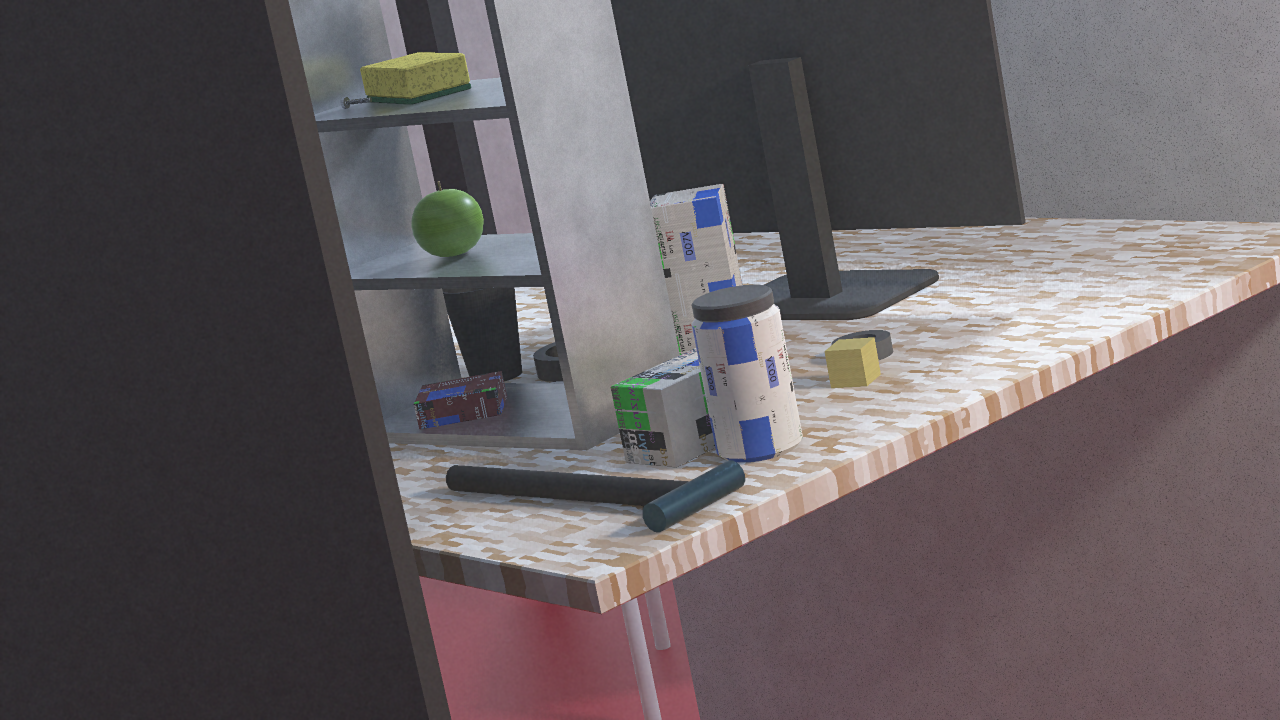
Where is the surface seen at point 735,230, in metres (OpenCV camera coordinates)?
(0.111, -0.150, 2.903)

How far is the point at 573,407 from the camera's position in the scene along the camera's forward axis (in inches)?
95.64

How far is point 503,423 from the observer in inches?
100.36

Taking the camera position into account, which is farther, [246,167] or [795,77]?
[795,77]

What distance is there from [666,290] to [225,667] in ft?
2.064

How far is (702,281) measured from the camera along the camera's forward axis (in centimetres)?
253.5

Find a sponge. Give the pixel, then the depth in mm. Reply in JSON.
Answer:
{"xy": [416, 78], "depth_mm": 2503}

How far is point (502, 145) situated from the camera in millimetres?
6404

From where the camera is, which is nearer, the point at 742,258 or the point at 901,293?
the point at 901,293

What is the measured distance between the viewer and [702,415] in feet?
7.687

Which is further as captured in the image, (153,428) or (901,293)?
(901,293)

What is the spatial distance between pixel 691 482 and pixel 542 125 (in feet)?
1.356

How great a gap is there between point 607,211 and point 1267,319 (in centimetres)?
84.3

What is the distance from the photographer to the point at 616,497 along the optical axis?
2228mm

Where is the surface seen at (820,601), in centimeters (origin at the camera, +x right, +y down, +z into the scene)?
(25.8, 34.5, 357.5)

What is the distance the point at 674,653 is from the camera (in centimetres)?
454.0

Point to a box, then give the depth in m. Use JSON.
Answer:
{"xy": [460, 400], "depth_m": 2.581}

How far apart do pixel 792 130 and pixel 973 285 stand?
265 millimetres

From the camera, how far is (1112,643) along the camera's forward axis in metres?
3.175
